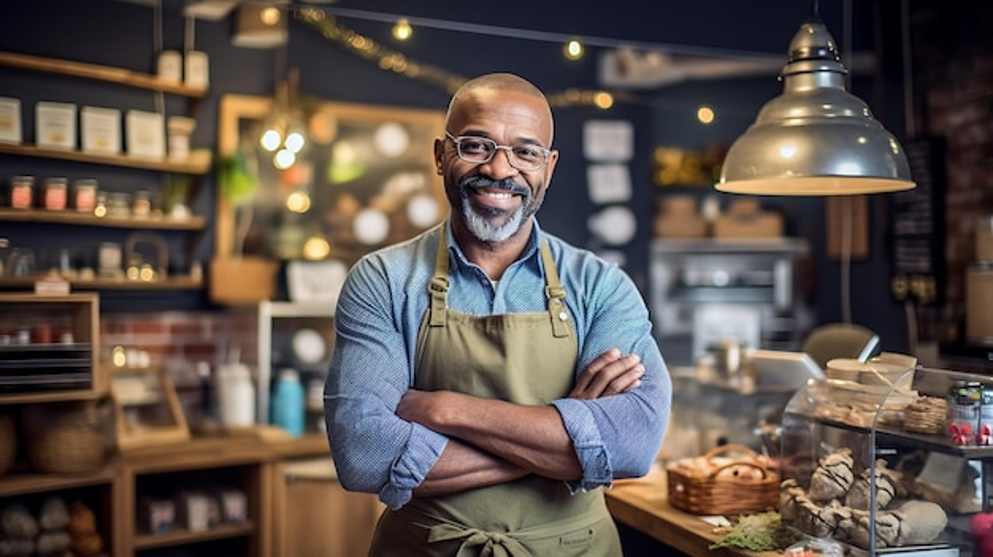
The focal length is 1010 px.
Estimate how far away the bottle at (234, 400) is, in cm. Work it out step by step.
Edge pixels: (233, 363), (236, 428)
Real size ≈ 30.9 cm
Apparent size = √((236 - 233)² + (428 - 363)²) = 65 px
Distance from the camera = focal length × real size / apparent size = 1010 × 30.9 / 65 = 480.1 cm
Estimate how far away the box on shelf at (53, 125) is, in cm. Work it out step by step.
Edge pixels: (55, 102), (55, 149)
Real size ≈ 21.3 cm
Apparent size = 149 - 102 = 47 px
Distance from the camera = focal length × real size / apparent size = 1010 × 21.3 / 47 = 457.7 cm
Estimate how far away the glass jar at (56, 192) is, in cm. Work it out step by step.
Edge pixels: (55, 177), (55, 210)
Real size ≈ 14.8 cm
Apparent size = 210 - 177 = 33 px
Distance from the camera = focal length × real size / apparent size = 1010 × 14.8 / 33 = 453.0 cm
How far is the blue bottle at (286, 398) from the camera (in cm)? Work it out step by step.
Edge pixels: (292, 368), (292, 435)
Real size ≈ 32.4 cm
Apparent size = 435 - 368 = 67 px
Distance from the camera = focal length × real size / apparent size = 1010 × 32.4 / 67 = 488.4 cm
